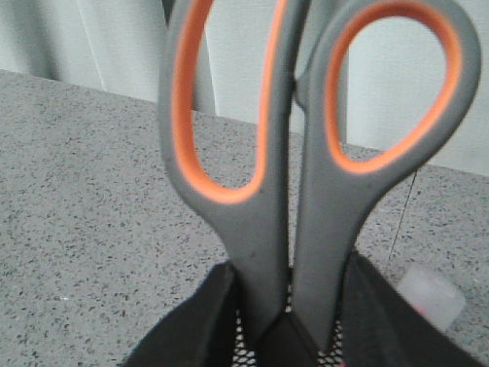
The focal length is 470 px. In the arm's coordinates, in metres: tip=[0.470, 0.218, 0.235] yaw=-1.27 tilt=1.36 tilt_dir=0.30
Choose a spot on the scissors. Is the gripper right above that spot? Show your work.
Scissors: pixel (341, 188)
Spot straight below the gripper: (295, 295)
Gap right in the image ≈ 0.012 m
Gap up in the image ≈ 0.001 m
Image right, in the arm's axes = (cos(yaw), sin(yaw)) = (cos(-1.27), sin(-1.27)) = (0.296, -0.955)
Image up, in the arm's axes = (-sin(yaw), cos(yaw)) = (0.955, 0.296)
Move = gap right · image right + gap up · image up = 0.012 · (0.296, -0.955) + 0.001 · (0.955, 0.296) = (0.005, -0.011) m
New position = tip + move = (0.470, 0.218) + (0.005, -0.011) = (0.475, 0.207) m
Distance to move = √(0.005² + (-0.011)²) = 0.012 m
Lined up (within 0.02 m)? 0.012 < 0.02, so yes
